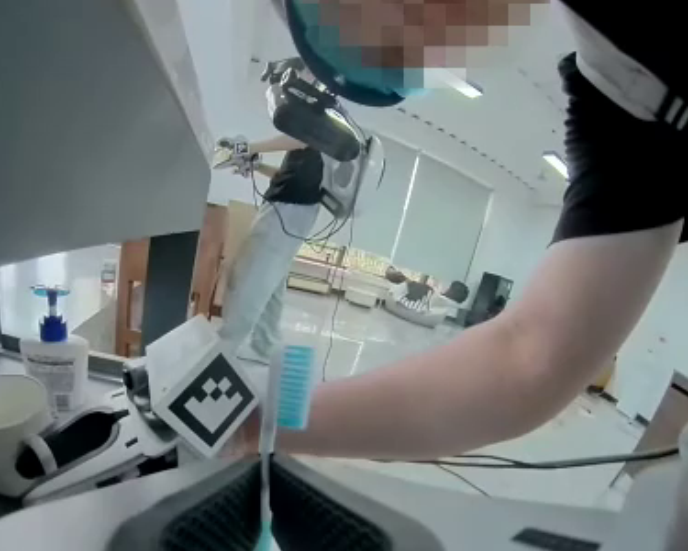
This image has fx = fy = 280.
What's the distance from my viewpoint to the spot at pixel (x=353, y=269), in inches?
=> 173.8 in or so.
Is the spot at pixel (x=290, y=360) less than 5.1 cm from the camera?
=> nope
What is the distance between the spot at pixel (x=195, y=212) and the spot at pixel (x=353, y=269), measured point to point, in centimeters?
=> 415.3 cm or so.
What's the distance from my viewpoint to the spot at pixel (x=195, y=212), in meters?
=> Depth: 0.271 m.
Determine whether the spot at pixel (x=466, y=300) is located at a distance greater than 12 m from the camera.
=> nope
